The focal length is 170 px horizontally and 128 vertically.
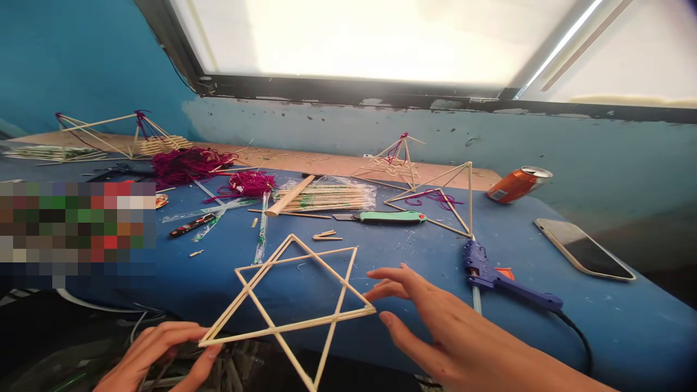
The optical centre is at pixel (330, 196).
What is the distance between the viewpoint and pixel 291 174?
20.27 inches

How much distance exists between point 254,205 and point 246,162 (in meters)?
0.273

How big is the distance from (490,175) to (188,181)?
94.3 cm

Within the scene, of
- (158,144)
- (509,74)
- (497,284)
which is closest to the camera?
(497,284)

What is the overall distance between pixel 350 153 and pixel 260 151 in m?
0.352

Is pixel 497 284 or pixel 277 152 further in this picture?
pixel 277 152

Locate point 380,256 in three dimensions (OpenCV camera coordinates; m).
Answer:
(0.090, 0.144, 0.311)

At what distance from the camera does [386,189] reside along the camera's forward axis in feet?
1.572

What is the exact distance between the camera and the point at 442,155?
66.5 centimetres

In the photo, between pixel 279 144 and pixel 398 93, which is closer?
pixel 398 93

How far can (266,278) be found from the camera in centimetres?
26.9

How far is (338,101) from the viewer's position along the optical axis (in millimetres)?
562

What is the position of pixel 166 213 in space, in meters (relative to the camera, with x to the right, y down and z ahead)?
(-0.355, 0.051, 0.373)

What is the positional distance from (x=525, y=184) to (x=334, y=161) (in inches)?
20.01

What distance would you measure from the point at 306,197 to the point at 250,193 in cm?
13.7

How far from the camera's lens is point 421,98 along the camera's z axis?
520 millimetres

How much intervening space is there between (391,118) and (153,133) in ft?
2.540

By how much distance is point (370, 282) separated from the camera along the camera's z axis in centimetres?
26.4

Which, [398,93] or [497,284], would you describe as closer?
[497,284]

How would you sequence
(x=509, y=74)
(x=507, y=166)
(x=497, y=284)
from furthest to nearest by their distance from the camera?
(x=507, y=166), (x=509, y=74), (x=497, y=284)

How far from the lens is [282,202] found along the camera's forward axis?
34.3cm

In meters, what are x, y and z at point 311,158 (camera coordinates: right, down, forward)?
(-0.071, -0.184, 0.639)

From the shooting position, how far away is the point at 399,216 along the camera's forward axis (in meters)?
0.373
